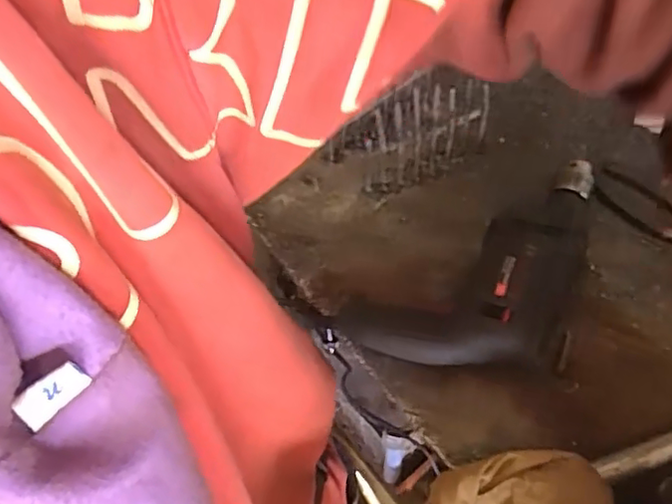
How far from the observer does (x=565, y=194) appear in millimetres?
557

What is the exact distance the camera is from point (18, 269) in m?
0.161

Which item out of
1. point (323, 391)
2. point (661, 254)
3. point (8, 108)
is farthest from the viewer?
point (661, 254)

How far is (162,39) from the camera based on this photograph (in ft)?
0.621

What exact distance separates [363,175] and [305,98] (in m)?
0.415

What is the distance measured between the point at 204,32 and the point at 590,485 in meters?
0.390

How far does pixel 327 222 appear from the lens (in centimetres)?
61.9

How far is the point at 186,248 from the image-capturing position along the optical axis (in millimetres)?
223

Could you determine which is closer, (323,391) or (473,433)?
(323,391)

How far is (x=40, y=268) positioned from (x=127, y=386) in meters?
0.044

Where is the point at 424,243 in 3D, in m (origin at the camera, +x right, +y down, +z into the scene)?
(0.088, -0.008, 0.595)

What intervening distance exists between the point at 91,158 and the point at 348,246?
16.78 inches

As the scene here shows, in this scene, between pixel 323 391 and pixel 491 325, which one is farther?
pixel 491 325

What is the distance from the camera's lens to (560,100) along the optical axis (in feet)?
2.192

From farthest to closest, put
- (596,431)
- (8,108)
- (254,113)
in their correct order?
(596,431)
(254,113)
(8,108)

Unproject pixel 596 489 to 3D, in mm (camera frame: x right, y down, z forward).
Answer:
(183, 166, 413)

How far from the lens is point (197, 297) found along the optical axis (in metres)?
0.236

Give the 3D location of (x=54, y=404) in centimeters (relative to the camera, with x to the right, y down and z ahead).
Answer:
(-7.8, 4.2, 17.2)

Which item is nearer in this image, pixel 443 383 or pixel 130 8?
pixel 130 8

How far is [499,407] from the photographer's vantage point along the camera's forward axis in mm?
494

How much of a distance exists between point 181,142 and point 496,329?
329 mm

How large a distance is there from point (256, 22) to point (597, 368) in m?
0.441

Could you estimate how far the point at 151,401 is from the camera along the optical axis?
7.47 inches
